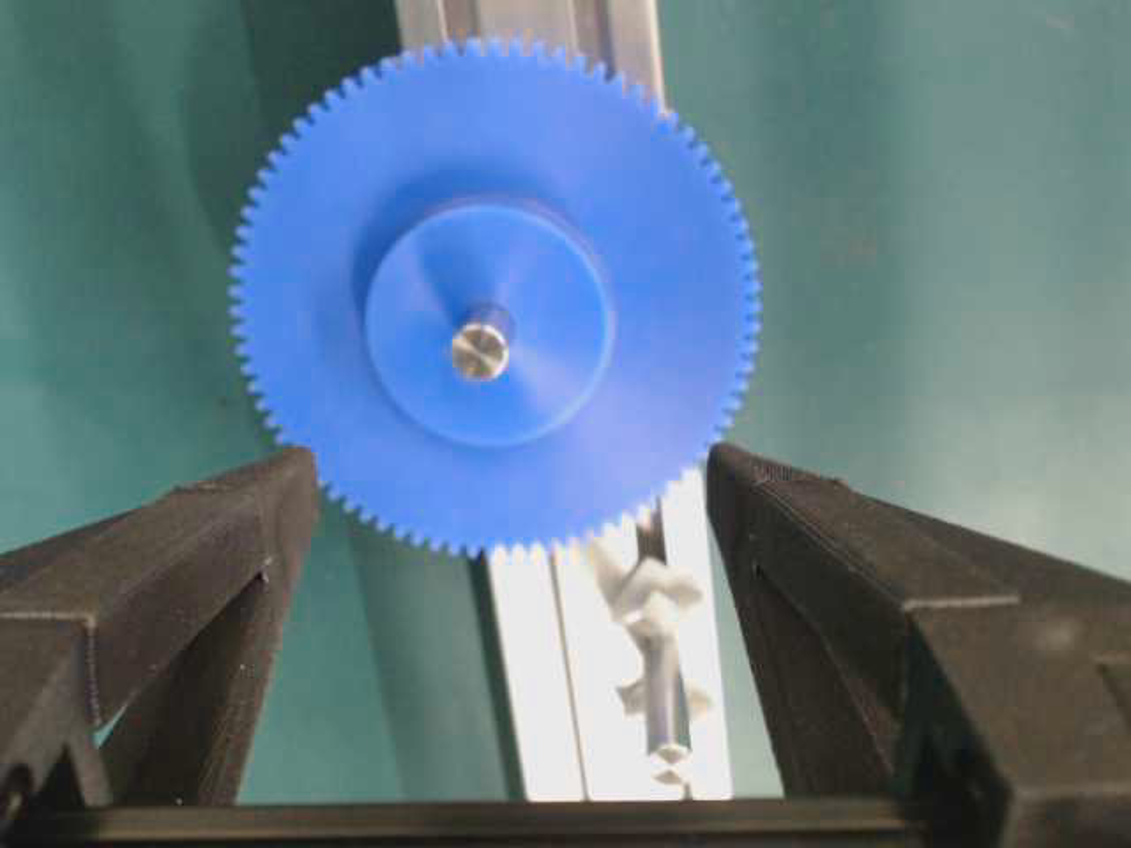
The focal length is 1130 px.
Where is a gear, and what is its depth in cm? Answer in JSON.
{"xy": [495, 195], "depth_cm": 24.0}
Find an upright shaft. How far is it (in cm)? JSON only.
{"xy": [479, 341], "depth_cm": 22.8}
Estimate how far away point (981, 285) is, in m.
0.289
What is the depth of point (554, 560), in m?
0.295
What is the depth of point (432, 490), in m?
0.264
